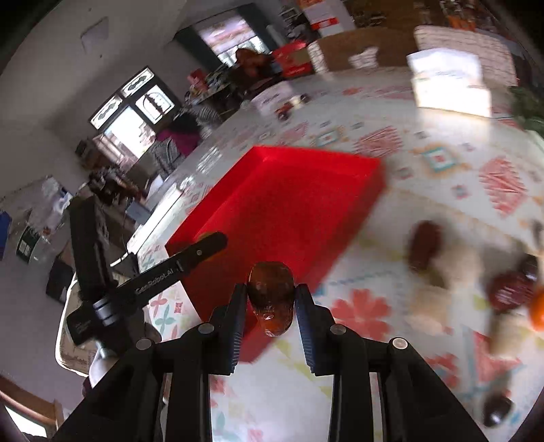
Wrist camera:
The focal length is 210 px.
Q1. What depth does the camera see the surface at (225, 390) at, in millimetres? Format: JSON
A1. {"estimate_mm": 162}

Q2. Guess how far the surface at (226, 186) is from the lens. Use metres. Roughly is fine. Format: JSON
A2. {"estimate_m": 0.34}

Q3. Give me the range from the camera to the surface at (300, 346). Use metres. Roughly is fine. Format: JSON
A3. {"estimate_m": 0.16}

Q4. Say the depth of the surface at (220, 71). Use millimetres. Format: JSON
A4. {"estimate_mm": 2948}

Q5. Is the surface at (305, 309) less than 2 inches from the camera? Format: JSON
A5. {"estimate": false}

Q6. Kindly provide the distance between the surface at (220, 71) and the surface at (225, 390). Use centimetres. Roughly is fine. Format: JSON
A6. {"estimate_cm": 434}

